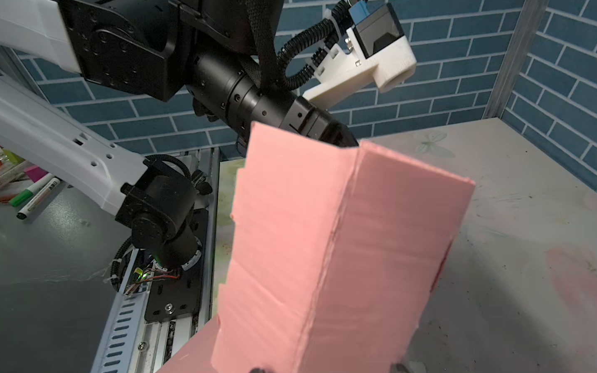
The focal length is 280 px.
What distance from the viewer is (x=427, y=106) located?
73.3 cm

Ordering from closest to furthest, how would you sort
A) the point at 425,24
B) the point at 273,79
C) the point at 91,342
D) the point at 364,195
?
the point at 364,195, the point at 273,79, the point at 91,342, the point at 425,24

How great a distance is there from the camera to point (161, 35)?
242 millimetres

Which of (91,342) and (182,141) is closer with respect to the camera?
(91,342)

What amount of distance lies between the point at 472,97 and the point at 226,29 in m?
0.739

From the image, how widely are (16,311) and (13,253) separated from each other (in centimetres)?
12.7

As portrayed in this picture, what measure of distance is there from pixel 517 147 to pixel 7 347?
3.136ft

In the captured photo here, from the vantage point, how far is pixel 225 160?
27.73 inches

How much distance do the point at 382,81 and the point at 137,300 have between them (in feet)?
1.402

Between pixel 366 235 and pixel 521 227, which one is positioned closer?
pixel 366 235

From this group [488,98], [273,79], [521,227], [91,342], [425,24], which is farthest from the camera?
[488,98]

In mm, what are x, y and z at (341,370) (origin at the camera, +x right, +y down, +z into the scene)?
(14, 55, 83)

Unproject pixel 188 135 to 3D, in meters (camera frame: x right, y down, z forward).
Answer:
(-0.249, -0.104, 0.689)

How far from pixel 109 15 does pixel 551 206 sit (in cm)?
66.0

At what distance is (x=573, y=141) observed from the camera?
1.843ft

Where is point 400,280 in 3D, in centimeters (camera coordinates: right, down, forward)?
(3.1, 2.7, 8.1)

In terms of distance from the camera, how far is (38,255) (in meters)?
0.503

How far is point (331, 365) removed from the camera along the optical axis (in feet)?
0.269

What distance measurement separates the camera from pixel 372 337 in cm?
8.4

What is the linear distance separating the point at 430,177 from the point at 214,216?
0.502 meters

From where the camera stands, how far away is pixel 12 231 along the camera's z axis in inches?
21.75

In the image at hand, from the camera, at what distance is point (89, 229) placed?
0.538 m

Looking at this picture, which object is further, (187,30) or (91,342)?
(91,342)
